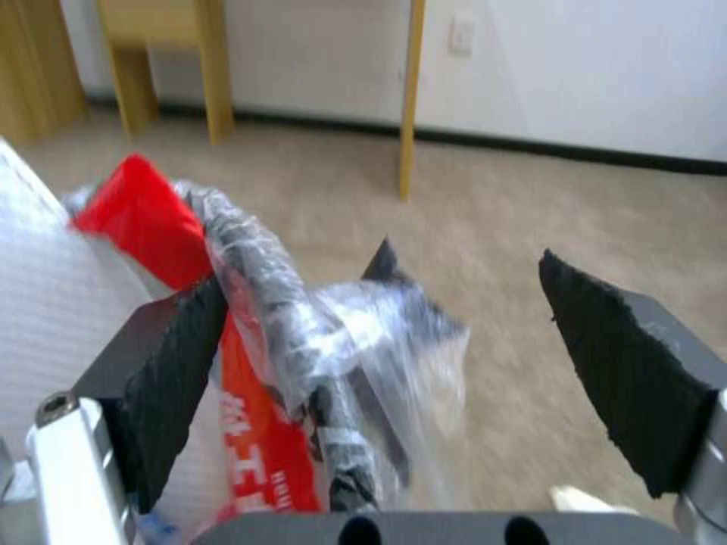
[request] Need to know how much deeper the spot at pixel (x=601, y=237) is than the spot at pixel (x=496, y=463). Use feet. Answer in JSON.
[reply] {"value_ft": 1.7}
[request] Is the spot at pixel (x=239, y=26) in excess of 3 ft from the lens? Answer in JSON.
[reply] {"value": true}
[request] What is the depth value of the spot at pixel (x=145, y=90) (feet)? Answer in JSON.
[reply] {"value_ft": 4.9}
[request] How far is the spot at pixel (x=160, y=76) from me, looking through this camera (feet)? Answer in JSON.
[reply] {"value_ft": 5.1}
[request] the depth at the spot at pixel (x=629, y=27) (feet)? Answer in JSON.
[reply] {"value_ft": 4.5}
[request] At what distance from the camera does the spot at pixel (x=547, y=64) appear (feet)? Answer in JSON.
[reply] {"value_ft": 4.7}
